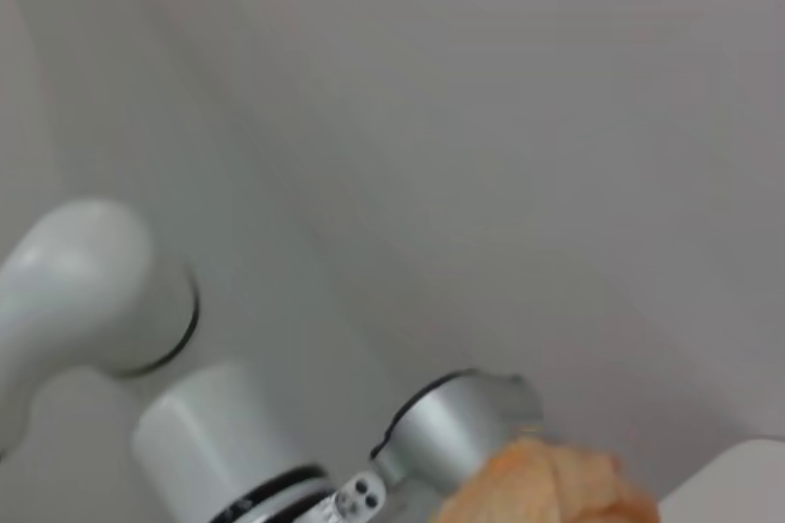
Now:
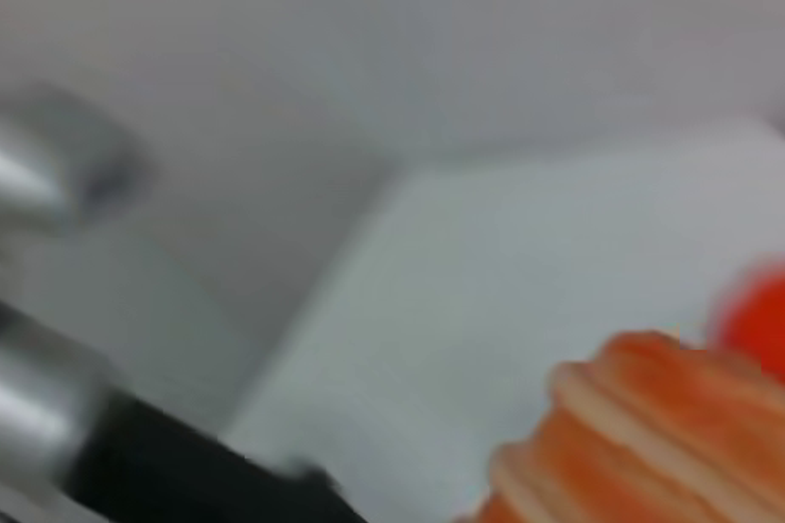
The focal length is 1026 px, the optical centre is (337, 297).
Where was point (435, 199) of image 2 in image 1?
[755, 448]
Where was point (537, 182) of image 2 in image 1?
out of view
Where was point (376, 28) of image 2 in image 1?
[740, 257]
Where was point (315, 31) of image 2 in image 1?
[668, 246]
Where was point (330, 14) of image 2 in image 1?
[691, 233]
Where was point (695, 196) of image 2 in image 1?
out of view
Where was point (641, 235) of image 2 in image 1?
out of view
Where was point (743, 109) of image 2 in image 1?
out of view
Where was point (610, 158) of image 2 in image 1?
out of view
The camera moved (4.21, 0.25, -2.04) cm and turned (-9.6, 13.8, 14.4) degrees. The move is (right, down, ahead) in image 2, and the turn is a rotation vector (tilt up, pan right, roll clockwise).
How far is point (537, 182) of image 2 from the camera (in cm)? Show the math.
Same point in image 1: out of view, so can't triangulate
Depth ≈ 77.7 cm
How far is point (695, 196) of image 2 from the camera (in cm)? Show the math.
Same point in image 1: out of view, so can't triangulate
Depth ≈ 62.3 cm
